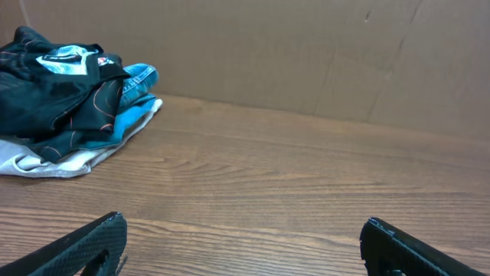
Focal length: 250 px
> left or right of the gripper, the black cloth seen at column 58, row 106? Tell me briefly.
Going by the photo, left.
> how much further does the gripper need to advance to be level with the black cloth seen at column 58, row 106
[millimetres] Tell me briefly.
227mm in the pointing direction.
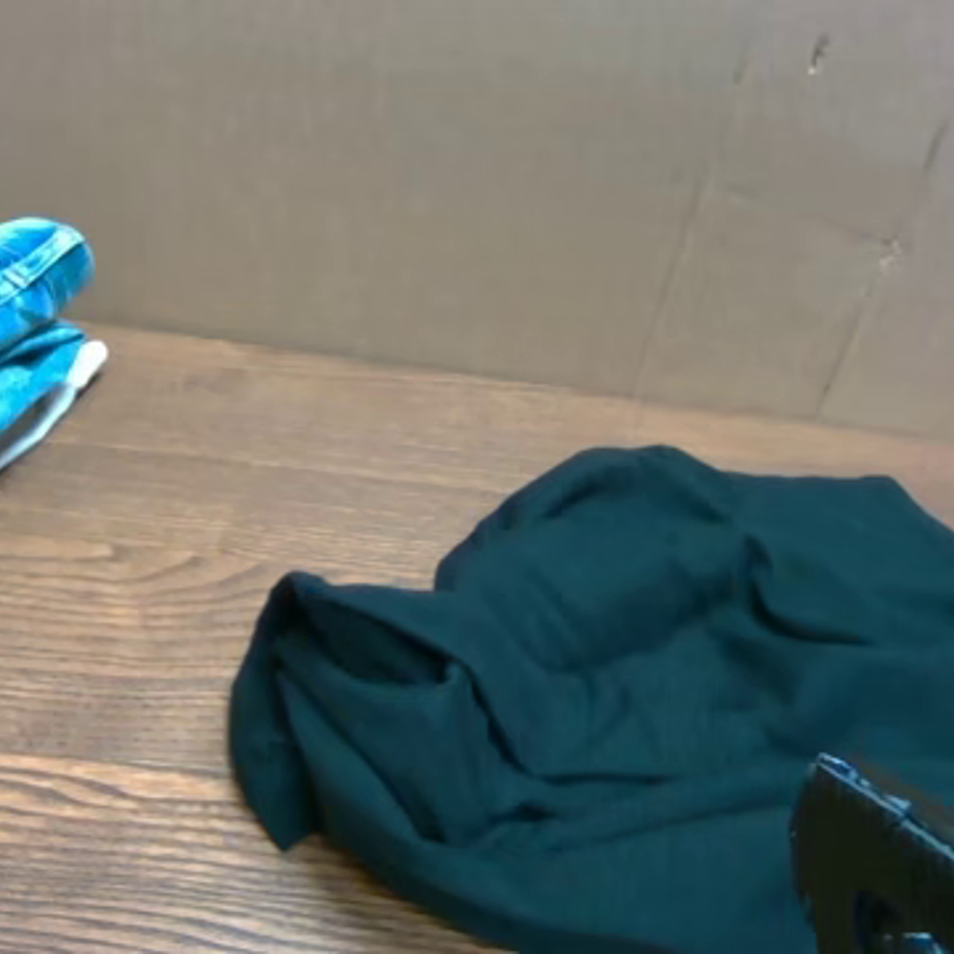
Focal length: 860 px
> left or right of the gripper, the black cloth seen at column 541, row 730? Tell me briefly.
Going by the photo, right.
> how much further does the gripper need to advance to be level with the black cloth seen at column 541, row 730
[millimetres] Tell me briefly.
178mm in the pointing direction.
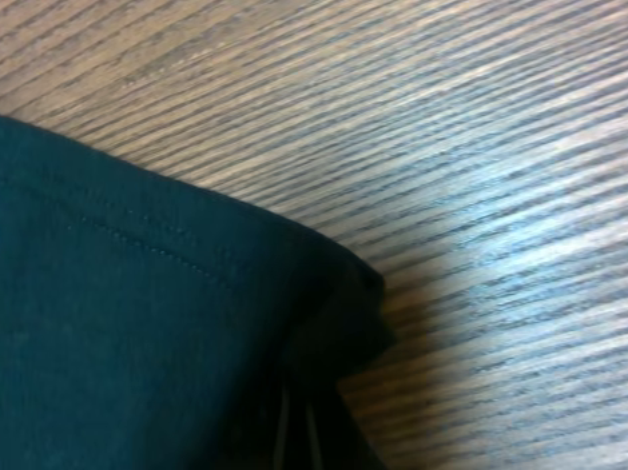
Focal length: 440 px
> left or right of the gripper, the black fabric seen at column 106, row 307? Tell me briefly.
Going by the photo, left.
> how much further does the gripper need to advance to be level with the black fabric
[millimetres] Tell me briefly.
20mm in the pointing direction.
